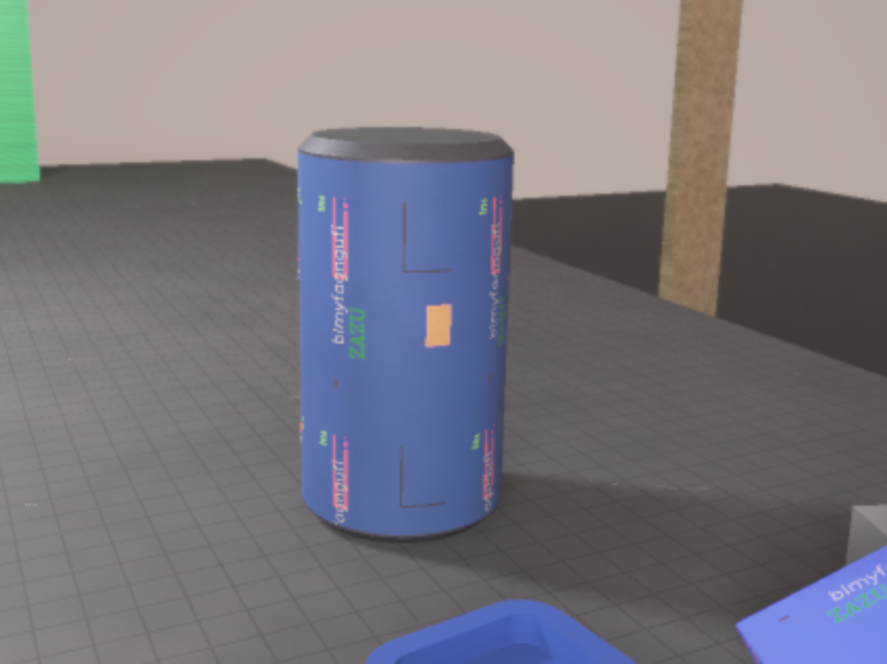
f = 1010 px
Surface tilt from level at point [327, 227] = 90°
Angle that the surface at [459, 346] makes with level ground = 90°
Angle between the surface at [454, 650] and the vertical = 1°
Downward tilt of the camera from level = 16°
